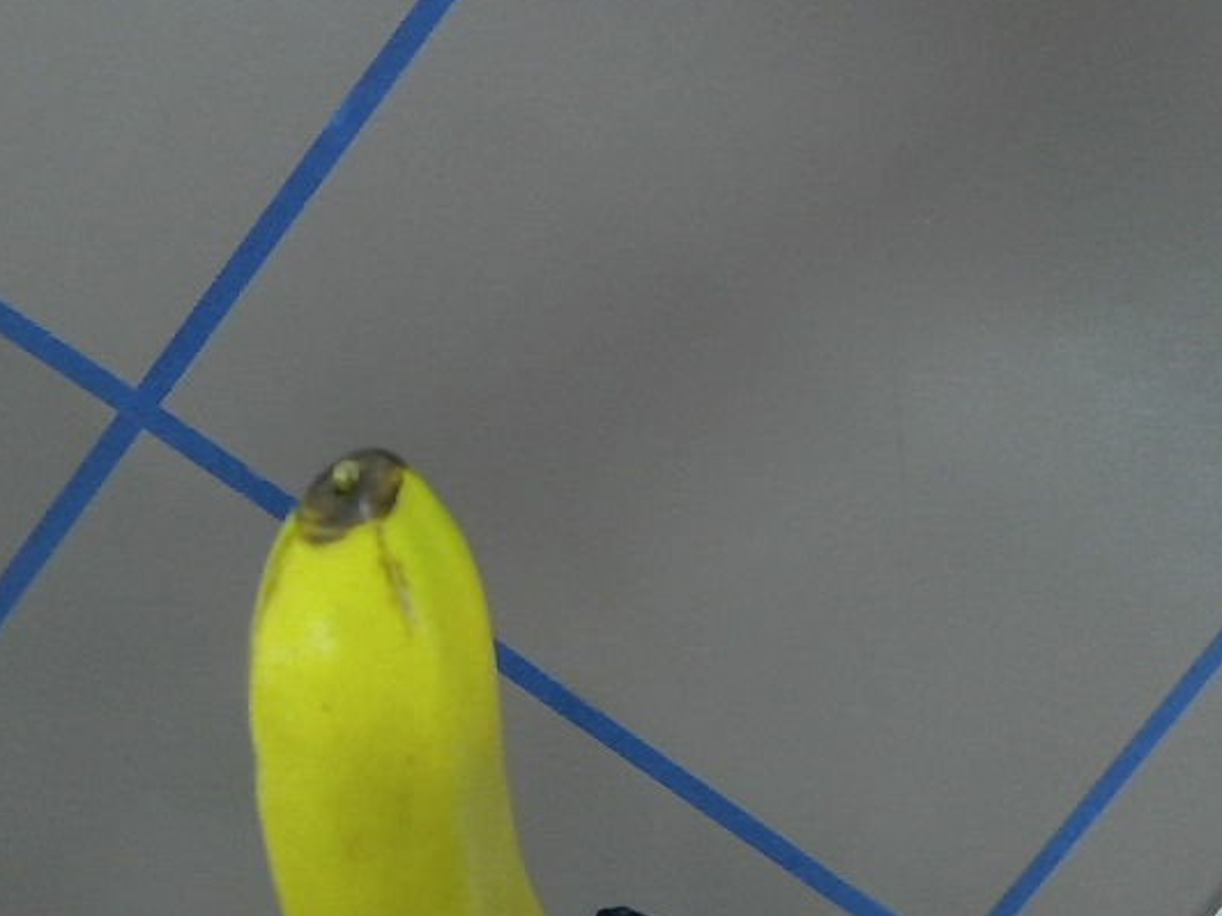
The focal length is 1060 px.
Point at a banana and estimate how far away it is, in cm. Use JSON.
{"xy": [373, 680], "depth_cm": 15.0}
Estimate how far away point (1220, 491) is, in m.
0.422
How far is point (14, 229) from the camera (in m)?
0.366
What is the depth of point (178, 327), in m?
0.376
